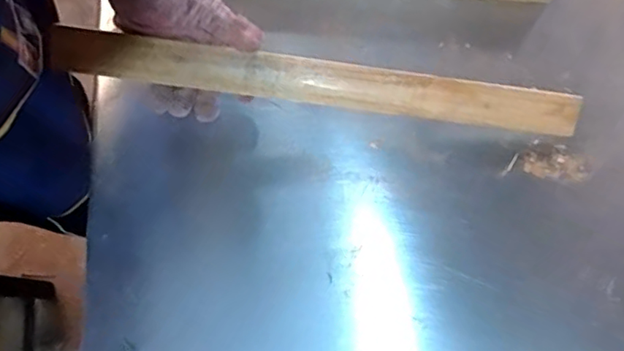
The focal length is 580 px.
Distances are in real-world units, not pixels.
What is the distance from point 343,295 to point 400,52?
0.255 meters

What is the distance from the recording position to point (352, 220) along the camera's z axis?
1.830ft

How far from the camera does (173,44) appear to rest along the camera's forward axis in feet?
1.674

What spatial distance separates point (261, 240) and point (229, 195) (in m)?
0.054

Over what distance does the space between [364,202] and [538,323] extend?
0.196 meters

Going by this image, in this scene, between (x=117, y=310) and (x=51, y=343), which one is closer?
(x=117, y=310)

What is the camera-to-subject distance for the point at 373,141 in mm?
575

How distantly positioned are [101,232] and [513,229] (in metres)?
0.391

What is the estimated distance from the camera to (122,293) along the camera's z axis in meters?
0.531

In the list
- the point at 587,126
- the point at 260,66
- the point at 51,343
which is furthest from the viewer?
the point at 51,343

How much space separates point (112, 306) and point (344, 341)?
0.704 feet

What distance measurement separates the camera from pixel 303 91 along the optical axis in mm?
533

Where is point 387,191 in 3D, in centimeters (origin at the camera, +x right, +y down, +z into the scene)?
(7.4, 1.6, 56.5)

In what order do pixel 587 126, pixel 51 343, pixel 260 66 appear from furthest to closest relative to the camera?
pixel 51 343 → pixel 587 126 → pixel 260 66

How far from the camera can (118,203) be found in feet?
1.798

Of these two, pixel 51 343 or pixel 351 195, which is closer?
pixel 351 195

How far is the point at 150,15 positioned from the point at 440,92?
270 mm

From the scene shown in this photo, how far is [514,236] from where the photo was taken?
556 mm

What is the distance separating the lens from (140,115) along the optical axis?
559mm

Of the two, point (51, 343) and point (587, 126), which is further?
point (51, 343)

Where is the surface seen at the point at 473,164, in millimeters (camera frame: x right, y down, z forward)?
(160, -11, 575)

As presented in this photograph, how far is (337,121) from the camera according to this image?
57.6cm

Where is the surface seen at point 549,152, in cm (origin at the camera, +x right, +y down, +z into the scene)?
(23.6, -2.3, 57.6)
